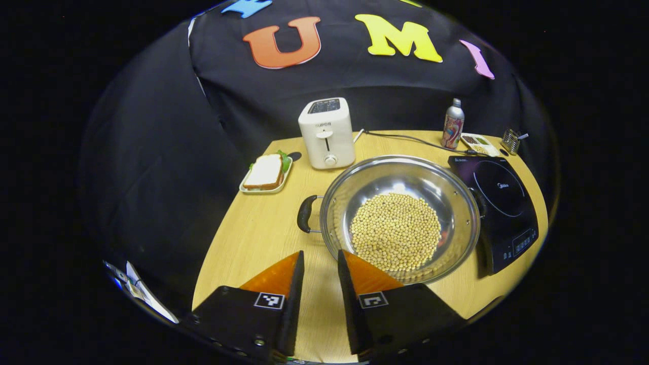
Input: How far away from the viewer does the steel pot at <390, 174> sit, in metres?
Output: about 0.319 m
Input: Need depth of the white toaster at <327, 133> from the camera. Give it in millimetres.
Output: about 350 mm
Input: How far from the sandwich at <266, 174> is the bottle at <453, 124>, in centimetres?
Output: about 57.2 cm
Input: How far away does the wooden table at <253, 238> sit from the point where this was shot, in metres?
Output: about 0.302 m
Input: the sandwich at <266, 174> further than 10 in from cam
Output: yes
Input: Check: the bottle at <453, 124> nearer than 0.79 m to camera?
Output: yes
